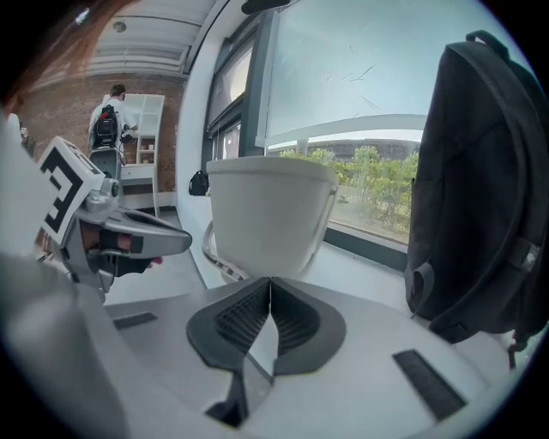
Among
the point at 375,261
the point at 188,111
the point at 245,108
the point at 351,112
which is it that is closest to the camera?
the point at 375,261

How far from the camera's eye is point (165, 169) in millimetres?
1716

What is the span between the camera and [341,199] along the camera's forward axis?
0.416m

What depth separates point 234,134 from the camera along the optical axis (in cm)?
92.0

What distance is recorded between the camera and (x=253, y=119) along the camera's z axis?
0.553m

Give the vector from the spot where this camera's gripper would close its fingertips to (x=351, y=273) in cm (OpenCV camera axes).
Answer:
(18.1, 7.9, 14.5)

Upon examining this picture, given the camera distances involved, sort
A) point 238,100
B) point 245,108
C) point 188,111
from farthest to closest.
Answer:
point 188,111
point 238,100
point 245,108

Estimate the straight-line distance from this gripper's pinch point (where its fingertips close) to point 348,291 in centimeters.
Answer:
20.5

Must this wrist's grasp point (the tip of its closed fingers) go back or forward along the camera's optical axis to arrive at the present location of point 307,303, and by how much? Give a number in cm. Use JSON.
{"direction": "back", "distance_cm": 4.6}

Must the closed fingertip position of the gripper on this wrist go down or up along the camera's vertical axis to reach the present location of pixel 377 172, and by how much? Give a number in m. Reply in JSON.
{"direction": "up", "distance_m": 0.182}

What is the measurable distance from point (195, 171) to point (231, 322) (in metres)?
1.505

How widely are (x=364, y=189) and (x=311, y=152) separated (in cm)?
24.4

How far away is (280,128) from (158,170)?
7.309 feet

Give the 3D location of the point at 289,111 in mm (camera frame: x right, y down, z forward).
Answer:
(71, -470, 487)

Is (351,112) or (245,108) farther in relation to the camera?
(245,108)

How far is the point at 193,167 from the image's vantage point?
46.79 inches

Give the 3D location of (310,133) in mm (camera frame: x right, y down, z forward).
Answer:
(139, -316, 439)

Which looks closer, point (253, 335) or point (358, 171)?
point (253, 335)

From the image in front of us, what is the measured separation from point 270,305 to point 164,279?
2.681ft

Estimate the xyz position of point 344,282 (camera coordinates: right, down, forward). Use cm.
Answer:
(14.7, 13.9, 23.2)

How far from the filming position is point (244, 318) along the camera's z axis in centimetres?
6.8

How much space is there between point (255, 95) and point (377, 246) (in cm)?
81.1

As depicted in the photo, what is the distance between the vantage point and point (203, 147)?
3.867 feet

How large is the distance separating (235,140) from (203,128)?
592mm

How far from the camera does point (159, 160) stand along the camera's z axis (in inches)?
62.99

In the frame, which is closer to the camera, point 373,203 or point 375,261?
point 375,261

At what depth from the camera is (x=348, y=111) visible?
1.045 feet
